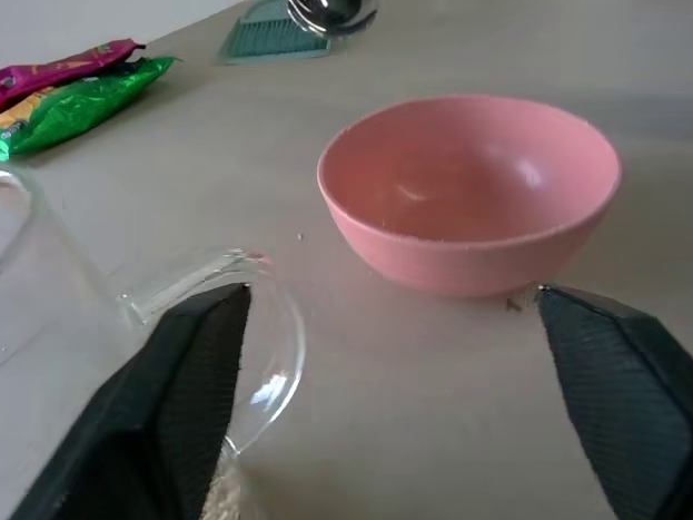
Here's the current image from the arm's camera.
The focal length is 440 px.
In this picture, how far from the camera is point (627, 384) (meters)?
Approximately 0.069 meters
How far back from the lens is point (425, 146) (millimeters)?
Approximately 247 millimeters
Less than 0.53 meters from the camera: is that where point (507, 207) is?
Yes
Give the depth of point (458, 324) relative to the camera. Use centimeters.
Approximately 19.5 centimeters
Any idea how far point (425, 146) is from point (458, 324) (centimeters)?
Approximately 10.7 centimeters
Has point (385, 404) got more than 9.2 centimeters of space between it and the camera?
Yes
